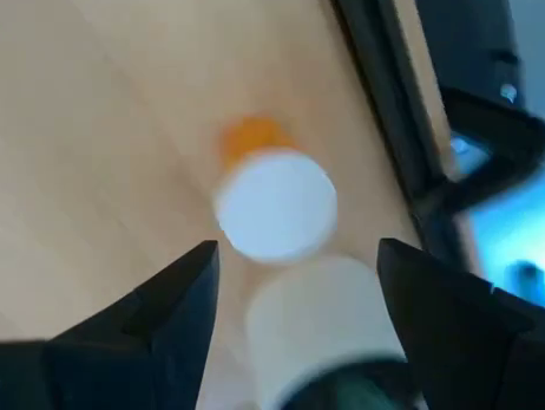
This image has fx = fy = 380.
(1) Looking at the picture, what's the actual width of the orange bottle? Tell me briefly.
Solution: Probably around 4.3 centimetres.
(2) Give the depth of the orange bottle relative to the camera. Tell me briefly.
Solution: 14.2 centimetres, roughly.
